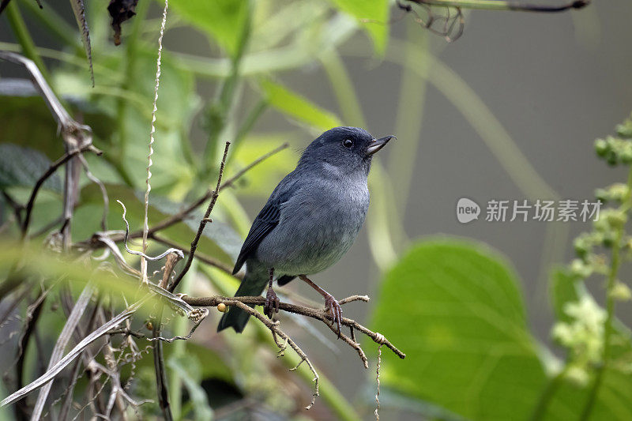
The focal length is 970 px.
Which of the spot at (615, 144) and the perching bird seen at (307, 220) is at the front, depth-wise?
perching bird seen at (307, 220)
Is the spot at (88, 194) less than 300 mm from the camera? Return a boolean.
false
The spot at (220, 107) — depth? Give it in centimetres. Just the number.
63.5
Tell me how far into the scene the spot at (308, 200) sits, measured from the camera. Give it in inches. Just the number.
18.2
